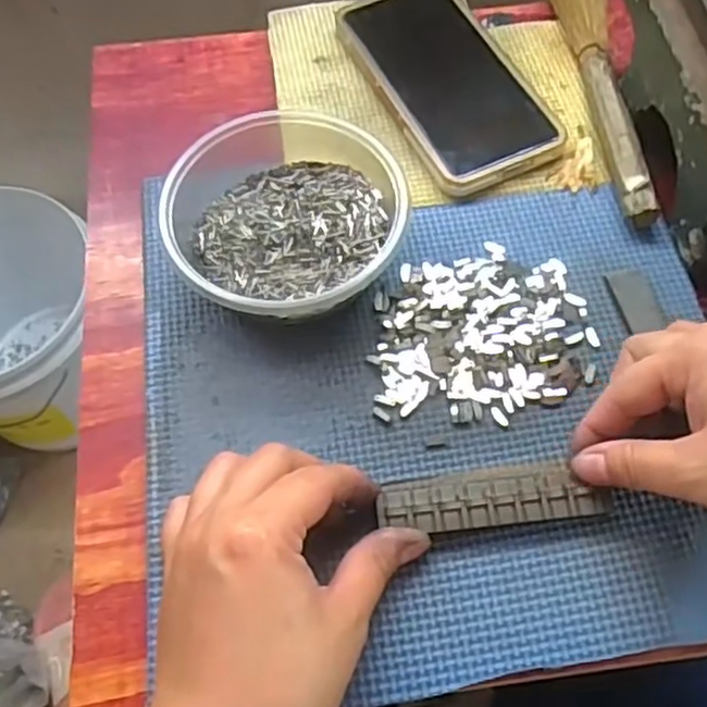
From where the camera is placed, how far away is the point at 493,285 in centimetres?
36.4

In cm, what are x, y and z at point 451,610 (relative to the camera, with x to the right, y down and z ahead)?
(4.0, 10.5, 30.0)

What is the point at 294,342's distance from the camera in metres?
0.361

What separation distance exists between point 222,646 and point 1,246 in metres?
0.952

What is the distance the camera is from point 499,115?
41.7cm

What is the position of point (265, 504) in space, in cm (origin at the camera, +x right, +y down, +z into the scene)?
(-3.1, 5.4, 26.3)

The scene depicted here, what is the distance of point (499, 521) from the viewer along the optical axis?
30.6 centimetres

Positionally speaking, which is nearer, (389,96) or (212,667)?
(212,667)

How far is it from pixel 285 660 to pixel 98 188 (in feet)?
0.964

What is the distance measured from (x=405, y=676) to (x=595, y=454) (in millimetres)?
118

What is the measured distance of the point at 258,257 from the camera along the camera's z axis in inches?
14.01

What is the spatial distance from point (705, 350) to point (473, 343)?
108mm

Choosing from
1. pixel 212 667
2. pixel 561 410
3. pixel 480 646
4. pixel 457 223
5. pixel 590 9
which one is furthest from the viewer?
pixel 590 9

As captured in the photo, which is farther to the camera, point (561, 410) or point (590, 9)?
point (590, 9)

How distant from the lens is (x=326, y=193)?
0.368 meters

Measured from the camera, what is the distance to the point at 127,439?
1.138ft

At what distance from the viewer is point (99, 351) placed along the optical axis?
36.9cm

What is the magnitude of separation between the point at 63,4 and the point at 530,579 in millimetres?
658

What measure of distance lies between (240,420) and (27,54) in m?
0.576

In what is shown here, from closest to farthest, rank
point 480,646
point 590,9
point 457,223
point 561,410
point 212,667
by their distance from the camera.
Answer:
point 212,667, point 480,646, point 561,410, point 457,223, point 590,9

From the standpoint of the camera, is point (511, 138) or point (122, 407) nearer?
point (122, 407)

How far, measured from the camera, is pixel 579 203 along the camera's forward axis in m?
0.397

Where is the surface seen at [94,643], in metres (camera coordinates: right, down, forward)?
(-0.108, 0.121, 0.307)
